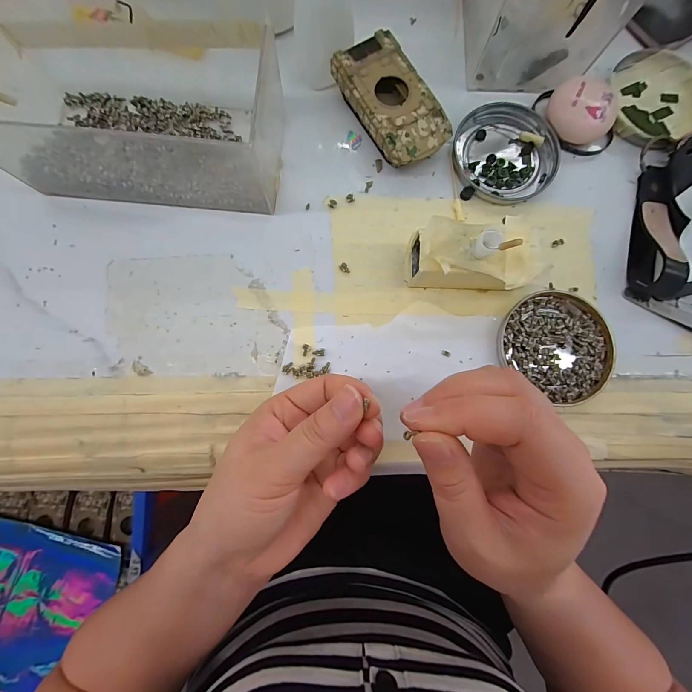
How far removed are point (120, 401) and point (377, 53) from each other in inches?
11.97

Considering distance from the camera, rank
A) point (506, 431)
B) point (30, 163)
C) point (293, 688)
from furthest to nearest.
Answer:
point (30, 163) → point (293, 688) → point (506, 431)

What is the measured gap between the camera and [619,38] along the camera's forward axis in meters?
0.27

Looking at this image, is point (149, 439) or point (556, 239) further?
point (556, 239)

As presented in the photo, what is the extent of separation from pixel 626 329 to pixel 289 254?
25.5 cm

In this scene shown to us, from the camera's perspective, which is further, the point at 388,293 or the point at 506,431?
the point at 388,293

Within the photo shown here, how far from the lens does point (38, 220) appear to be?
236mm

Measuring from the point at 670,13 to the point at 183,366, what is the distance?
0.48m

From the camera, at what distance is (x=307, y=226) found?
24.1 centimetres

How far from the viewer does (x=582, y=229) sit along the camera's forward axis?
0.25 meters

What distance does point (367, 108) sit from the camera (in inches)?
9.03

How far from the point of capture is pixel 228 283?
234 millimetres

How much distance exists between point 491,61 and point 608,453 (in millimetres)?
294

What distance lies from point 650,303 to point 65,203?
0.44 metres

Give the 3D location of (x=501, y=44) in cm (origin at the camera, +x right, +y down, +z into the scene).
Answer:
(11.0, -21.3, 22.8)

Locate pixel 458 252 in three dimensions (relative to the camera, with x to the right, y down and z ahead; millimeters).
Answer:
(72, -60, 206)

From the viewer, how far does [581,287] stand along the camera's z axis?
24.1 centimetres

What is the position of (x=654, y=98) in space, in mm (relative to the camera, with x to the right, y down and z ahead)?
(250, -201, 262)

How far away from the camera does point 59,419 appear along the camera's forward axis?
8.37 inches

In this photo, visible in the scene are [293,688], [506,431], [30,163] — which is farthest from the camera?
[30,163]

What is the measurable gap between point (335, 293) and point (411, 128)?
12.8 centimetres

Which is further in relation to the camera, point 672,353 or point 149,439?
point 672,353

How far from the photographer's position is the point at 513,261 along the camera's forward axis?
20.6 centimetres
